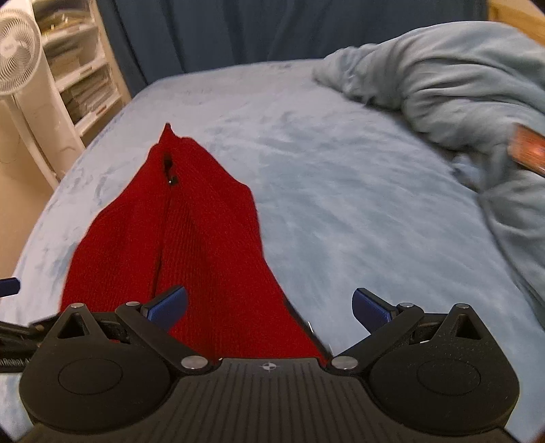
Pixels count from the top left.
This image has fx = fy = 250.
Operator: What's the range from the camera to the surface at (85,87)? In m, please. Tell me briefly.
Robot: 0.776m from the camera.
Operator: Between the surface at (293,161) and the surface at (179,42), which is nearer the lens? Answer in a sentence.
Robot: The surface at (293,161) is nearer the lens.
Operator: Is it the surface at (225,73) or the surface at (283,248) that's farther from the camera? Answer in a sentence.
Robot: The surface at (225,73) is farther.
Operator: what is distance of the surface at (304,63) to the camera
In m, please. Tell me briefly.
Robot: Close to 1.037m.
